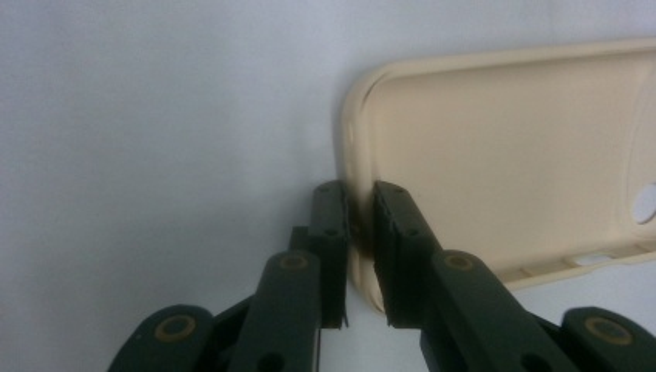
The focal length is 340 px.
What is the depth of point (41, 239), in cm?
9.6
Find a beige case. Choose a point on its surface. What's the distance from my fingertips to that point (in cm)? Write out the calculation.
Where the fingertips would meet: pixel (354, 205), depth ≈ 11.2 cm
Beige case: pixel (511, 134), depth ≈ 11.9 cm
Ahead = object depth − fingertip depth = 11.9 − 11.2 = 0.7 cm
Right of the fingertips ≈ 5.7 cm
Down from the fingertips ≈ -2.5 cm
Straight-line distance = √(ahead² + right² + down²) = √(0.7² + 5.7² + (-2.5)²) = 6.3 cm
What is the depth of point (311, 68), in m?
0.099
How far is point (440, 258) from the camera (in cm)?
6.7
